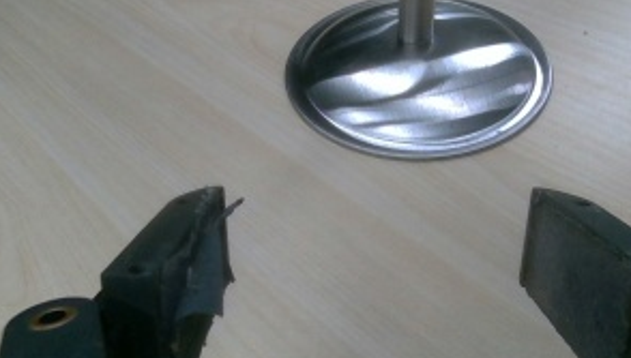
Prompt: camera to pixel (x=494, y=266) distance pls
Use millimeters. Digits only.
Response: 184

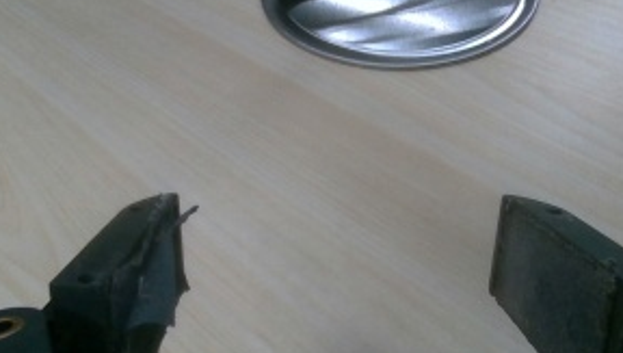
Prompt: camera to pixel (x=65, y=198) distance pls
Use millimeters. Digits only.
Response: 186

